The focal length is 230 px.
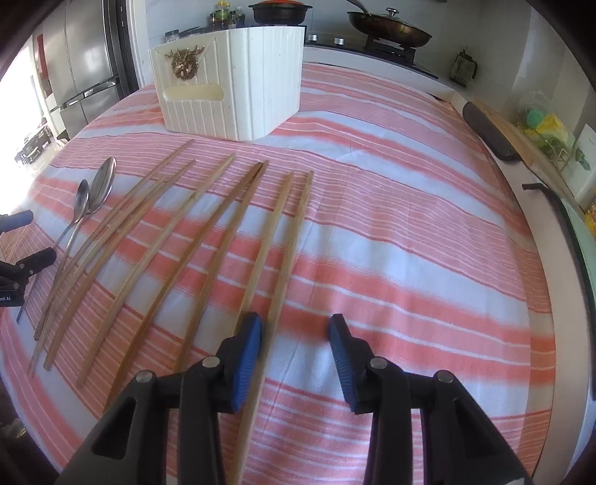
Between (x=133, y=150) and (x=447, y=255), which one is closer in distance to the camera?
(x=447, y=255)

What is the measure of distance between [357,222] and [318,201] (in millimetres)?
34

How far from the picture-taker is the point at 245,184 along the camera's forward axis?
0.179m

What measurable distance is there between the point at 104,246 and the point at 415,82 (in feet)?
2.415

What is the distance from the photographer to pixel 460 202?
0.188 meters

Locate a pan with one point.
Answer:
(387, 26)

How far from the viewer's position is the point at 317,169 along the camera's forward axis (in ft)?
0.633

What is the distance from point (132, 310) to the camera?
0.118 metres

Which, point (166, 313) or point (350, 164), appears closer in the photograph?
point (166, 313)

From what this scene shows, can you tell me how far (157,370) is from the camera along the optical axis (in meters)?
0.102

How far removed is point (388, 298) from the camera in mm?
133

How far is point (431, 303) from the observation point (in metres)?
0.132

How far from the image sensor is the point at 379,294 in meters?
0.134

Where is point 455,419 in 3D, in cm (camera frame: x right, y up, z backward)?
(4.7, -4.7, -4.1)

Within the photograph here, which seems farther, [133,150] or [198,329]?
[133,150]

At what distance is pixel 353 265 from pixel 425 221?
0.085 meters

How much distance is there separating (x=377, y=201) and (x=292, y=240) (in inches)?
3.18

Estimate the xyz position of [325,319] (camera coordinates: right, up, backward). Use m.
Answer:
(0.018, -0.035, -0.126)

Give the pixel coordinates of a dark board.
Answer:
(488, 130)
